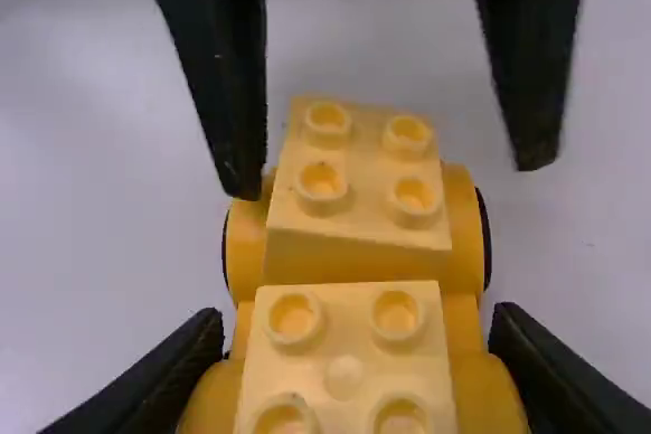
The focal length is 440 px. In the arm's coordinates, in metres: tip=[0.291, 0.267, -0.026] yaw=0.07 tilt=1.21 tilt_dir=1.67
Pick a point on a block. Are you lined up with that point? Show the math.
Block: pixel (347, 358)
Where the gripper would land if lowered straight down: (362, 331)
Offset right in the image ≈ 0.000 m
Offset up in the image ≈ -0.014 m
Image right, in the arm's axes = (cos(yaw), sin(yaw)) = (cos(0.07), sin(0.07)) = (0.998, 0.070)
Image up, in the arm's axes = (-sin(yaw), cos(yaw)) = (-0.070, 0.998)
Move = offset right · image right + offset up · image up = 0.000 · (0.998, 0.070) + (-0.014) · (-0.070, 0.998) = (0.001, -0.014) m
Goal = tip + move = (0.291, 0.267) + (0.001, -0.014) = (0.292, 0.253) m
Length of the move = √(0.001² + (-0.014)²) = 0.014 m
Lined up (within 0.02 m)? 0.014 < 0.02, so yes
